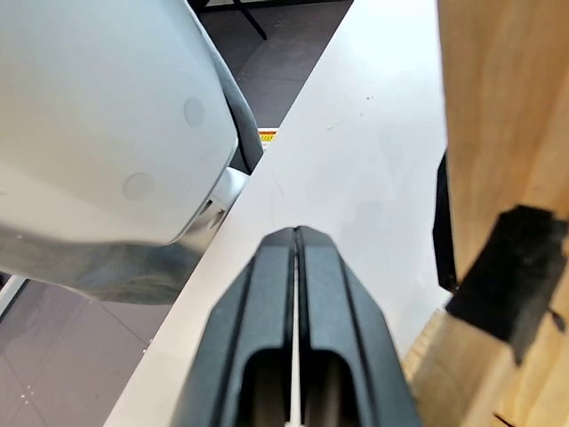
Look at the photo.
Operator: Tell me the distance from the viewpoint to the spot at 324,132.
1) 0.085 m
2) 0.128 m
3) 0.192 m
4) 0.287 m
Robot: 4)
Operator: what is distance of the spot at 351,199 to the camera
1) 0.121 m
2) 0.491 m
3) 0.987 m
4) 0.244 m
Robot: 4)
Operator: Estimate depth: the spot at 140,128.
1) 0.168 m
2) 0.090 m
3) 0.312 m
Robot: 1)
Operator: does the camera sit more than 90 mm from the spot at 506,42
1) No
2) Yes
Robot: 1)
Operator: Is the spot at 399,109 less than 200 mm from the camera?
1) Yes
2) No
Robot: 2)
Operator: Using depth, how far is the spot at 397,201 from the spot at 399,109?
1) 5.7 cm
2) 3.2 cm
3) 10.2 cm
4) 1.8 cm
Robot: 3)
